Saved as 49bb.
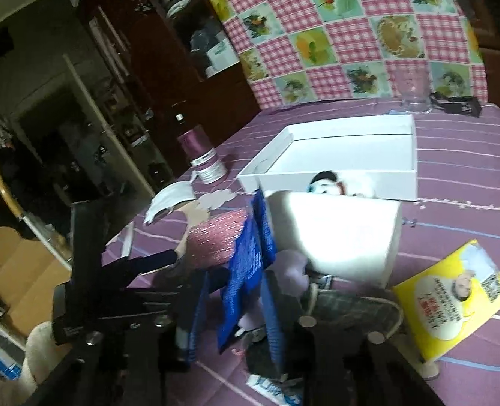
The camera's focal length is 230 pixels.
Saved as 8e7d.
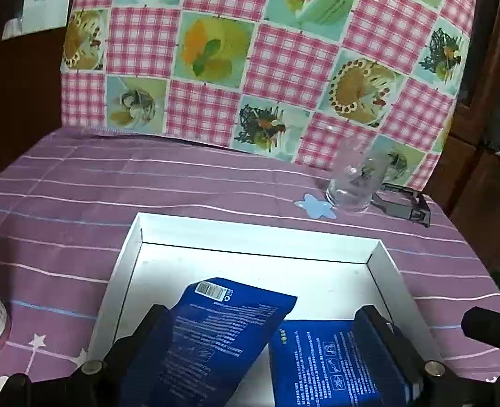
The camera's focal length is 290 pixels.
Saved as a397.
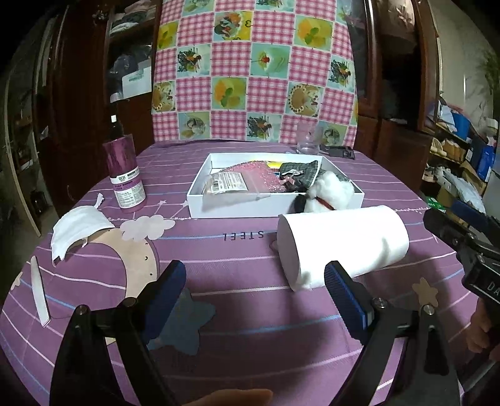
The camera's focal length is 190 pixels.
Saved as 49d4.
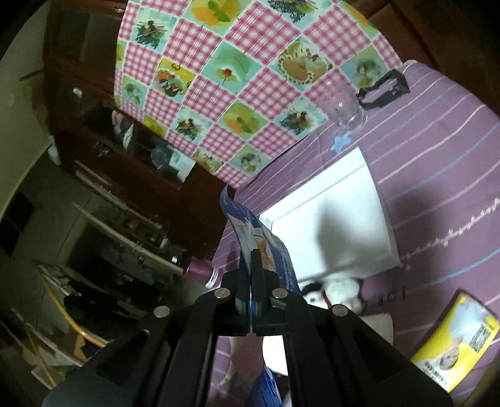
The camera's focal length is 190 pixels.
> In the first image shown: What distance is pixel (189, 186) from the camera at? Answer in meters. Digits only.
0.551
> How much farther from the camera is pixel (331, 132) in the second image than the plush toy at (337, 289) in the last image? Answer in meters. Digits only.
0.310
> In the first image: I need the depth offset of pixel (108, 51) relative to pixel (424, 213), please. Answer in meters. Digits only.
0.899
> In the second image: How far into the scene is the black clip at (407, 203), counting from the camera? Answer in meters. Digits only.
0.481
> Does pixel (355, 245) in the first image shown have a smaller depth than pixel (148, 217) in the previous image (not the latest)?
yes
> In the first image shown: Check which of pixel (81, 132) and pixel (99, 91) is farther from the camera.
pixel (81, 132)
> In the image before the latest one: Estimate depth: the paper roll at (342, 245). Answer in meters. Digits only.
0.160
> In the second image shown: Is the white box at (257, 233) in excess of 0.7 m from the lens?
no
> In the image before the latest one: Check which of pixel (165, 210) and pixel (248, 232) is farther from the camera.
pixel (165, 210)
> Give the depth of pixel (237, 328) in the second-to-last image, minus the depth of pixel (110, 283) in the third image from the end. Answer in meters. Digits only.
-0.053
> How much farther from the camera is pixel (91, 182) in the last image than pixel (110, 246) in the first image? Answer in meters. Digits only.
0.697
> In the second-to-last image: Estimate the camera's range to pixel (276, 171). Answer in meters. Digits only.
0.363
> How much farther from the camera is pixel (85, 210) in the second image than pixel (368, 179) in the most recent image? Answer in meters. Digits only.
0.063
